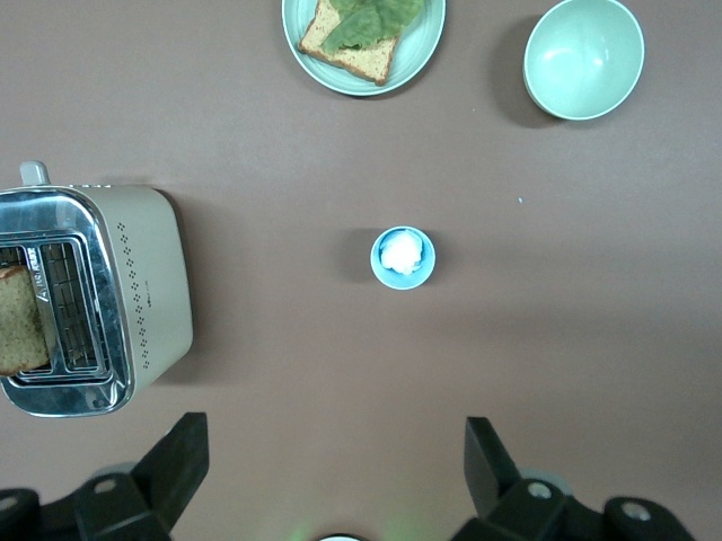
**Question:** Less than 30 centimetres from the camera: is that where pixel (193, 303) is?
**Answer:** no

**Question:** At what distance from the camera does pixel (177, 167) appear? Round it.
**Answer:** It's about 60 centimetres away.

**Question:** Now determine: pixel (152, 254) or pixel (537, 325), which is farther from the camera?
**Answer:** Pixel (537, 325).

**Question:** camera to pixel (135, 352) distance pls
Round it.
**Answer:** I'd say 48 centimetres.

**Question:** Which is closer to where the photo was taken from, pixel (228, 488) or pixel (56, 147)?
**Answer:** Pixel (56, 147) is nearer the lens.

